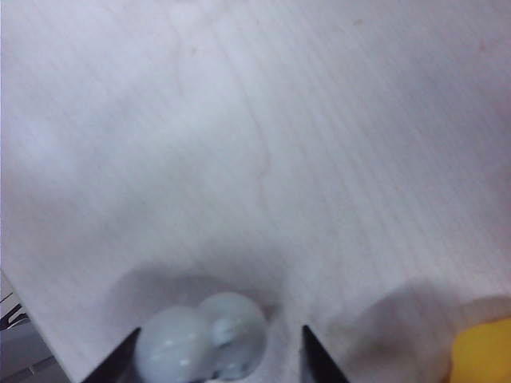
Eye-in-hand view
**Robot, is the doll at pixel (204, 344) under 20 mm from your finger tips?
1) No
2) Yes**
2) Yes

